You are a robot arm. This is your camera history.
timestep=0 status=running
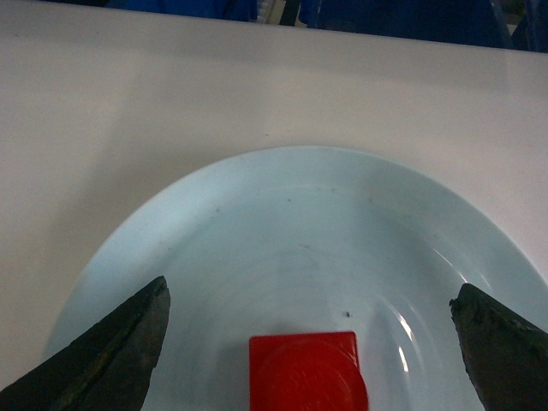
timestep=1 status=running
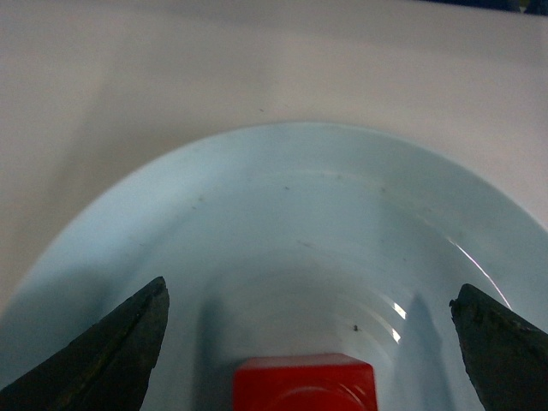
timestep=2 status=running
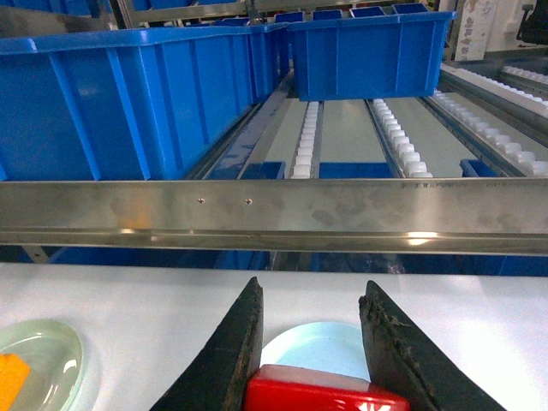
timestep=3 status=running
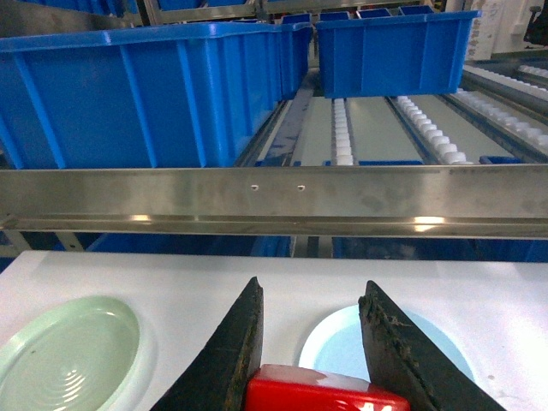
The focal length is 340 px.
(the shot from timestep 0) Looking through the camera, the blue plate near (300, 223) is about 6 inches away.
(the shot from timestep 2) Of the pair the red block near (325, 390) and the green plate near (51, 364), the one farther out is the green plate.
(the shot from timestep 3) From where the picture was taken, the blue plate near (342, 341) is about 16 inches away.
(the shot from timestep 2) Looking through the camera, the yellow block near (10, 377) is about 15 inches away.
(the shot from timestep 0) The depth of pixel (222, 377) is 5 inches.
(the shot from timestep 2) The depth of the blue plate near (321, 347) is 16 inches.
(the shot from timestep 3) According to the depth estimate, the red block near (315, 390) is 3 inches from the camera.
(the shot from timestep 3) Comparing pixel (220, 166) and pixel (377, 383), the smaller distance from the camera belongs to pixel (377, 383).
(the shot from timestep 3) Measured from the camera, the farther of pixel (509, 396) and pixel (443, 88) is pixel (443, 88).
